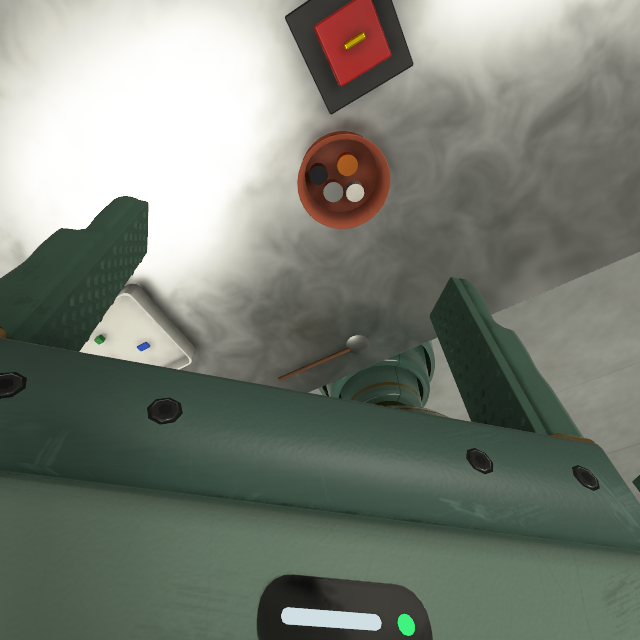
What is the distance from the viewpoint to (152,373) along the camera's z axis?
62mm

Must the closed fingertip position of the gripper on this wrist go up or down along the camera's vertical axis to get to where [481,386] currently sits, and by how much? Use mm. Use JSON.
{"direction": "down", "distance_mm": 41}

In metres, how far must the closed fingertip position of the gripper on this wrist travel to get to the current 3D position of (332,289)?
0.386

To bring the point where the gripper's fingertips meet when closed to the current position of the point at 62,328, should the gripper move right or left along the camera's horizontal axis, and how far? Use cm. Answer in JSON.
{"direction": "left", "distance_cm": 5.1}

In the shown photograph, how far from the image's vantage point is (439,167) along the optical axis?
45.4 centimetres

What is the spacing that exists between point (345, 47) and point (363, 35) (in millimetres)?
17

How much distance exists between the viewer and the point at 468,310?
138 mm

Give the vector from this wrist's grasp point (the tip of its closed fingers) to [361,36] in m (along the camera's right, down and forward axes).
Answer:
(0.042, -0.221, 0.194)

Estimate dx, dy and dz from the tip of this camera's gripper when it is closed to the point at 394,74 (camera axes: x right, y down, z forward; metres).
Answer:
(0.077, -0.214, 0.236)

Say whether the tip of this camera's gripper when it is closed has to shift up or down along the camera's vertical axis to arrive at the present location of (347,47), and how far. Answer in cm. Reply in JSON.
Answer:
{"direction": "up", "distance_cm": 21.4}

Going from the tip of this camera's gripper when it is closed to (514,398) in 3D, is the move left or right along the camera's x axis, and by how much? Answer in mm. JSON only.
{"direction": "right", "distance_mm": 57}

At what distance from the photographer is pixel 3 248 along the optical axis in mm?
487

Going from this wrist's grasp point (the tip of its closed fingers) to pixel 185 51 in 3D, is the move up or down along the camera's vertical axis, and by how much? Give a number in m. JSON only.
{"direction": "up", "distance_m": 0.235}

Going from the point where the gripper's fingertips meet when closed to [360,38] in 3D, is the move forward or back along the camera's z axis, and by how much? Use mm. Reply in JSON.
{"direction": "forward", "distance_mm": 194}

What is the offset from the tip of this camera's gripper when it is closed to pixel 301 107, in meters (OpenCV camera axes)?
(-0.013, -0.197, 0.264)

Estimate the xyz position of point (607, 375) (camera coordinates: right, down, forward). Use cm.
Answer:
(128.7, 24.8, 181.2)

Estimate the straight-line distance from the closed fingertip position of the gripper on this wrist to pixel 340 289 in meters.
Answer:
0.387

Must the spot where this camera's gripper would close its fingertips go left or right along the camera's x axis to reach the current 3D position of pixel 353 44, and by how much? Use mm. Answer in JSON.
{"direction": "right", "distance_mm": 35}
